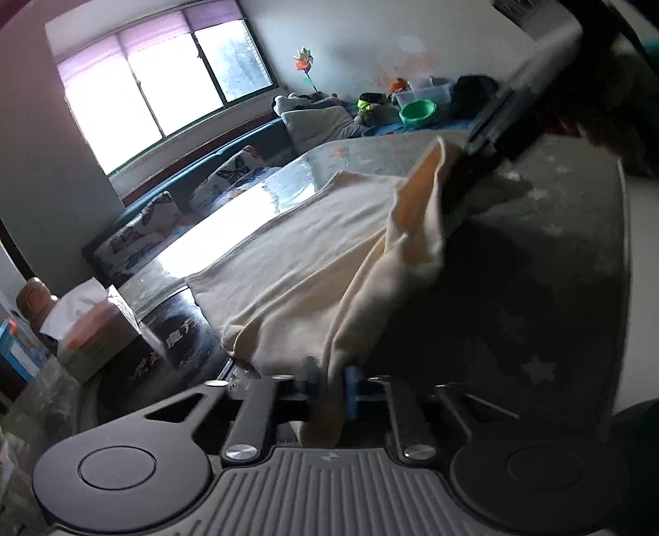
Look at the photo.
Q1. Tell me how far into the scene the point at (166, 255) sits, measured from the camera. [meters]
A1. 0.502 m

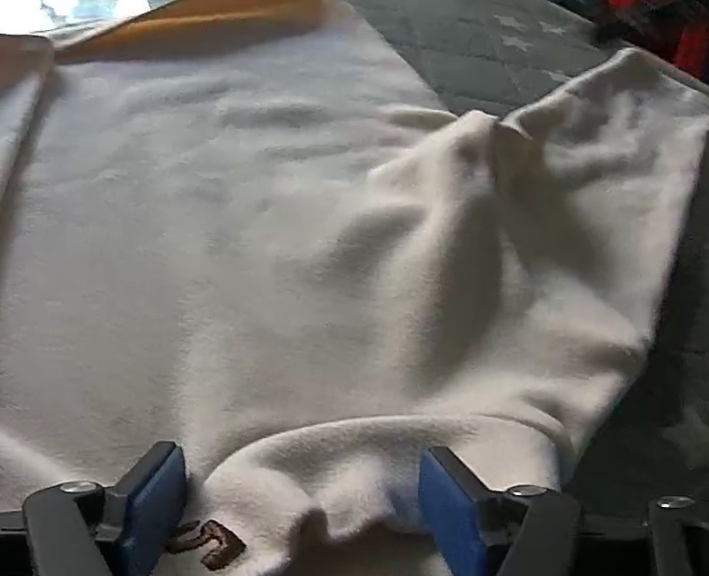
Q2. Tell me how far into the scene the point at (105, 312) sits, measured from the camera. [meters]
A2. 0.186 m

